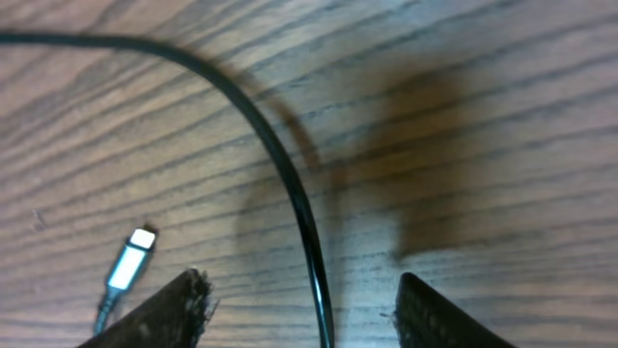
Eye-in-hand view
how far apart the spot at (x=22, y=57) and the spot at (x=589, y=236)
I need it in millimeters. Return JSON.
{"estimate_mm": 218}
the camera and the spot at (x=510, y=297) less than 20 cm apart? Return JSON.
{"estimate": true}
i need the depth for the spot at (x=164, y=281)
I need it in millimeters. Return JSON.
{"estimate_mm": 142}
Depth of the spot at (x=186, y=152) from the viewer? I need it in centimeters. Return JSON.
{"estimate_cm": 12.2}
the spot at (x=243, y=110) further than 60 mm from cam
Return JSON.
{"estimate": true}
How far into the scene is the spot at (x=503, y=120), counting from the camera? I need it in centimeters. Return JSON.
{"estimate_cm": 9.6}
